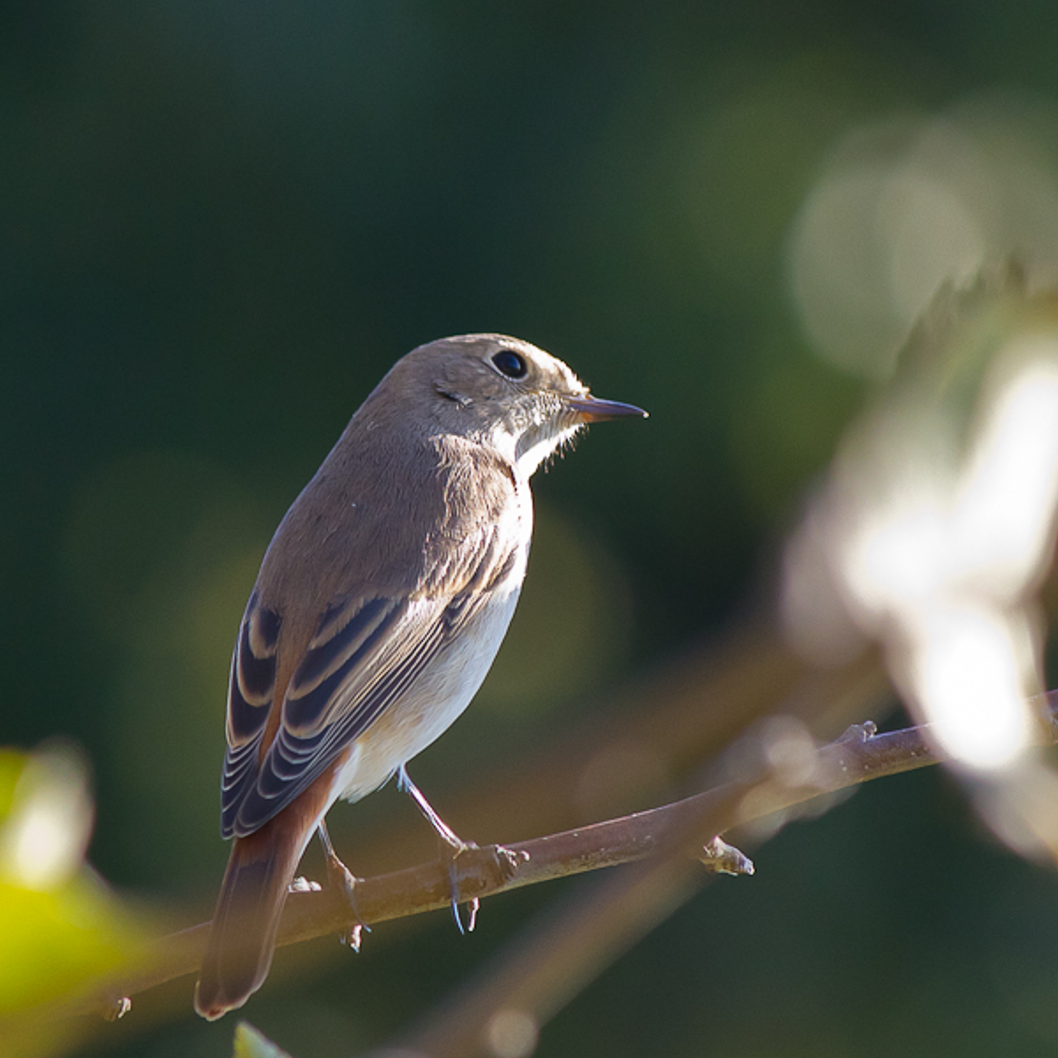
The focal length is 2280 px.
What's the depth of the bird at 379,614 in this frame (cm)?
35.9 cm.
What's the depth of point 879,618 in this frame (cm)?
14.1 cm.
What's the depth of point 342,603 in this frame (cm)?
36.1 cm.
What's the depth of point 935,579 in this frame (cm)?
14.1 cm.
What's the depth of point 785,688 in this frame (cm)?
14.2 cm.
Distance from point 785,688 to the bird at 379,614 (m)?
0.226 m.
